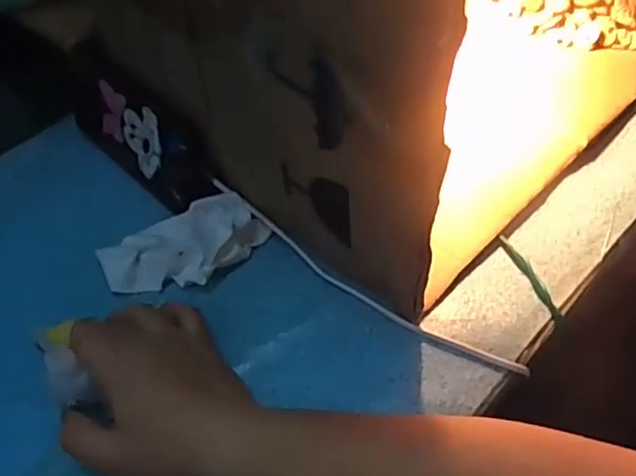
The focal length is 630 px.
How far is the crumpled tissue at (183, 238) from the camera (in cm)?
44.8
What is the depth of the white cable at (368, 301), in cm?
44.0
